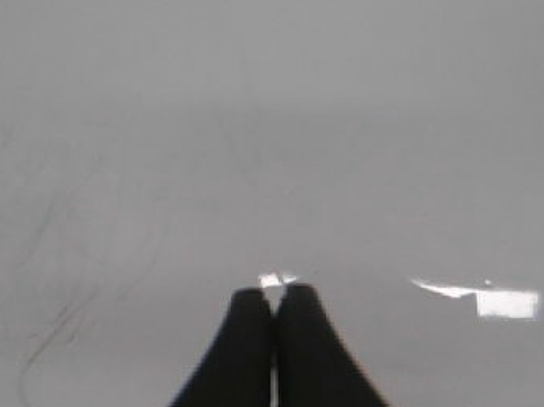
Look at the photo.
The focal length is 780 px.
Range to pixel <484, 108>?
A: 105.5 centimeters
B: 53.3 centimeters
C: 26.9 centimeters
C
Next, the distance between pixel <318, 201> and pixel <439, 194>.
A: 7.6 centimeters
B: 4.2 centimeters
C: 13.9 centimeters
B
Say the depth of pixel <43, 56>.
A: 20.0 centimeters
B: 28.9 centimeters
B
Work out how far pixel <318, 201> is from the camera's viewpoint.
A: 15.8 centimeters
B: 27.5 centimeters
B
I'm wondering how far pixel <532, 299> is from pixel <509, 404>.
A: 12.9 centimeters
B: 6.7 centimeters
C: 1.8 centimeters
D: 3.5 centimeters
D
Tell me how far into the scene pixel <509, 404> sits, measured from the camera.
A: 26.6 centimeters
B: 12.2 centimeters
A
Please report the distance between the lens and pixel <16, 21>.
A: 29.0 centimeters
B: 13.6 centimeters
A
